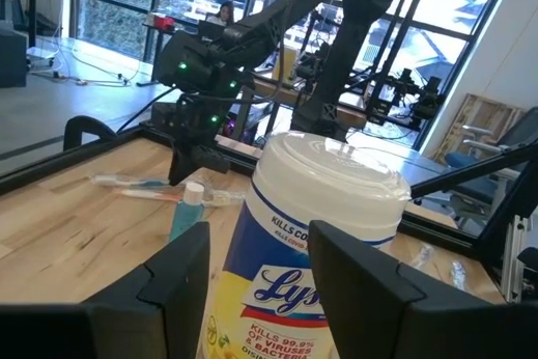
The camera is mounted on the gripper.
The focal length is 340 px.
For alignment with the small teal bottle at x=190, y=210, is a rightward move of the end effector required?

No

How much reach is still needed along the approach axis to get level with the small teal bottle at x=190, y=210 in inches? Just the number.

10.7

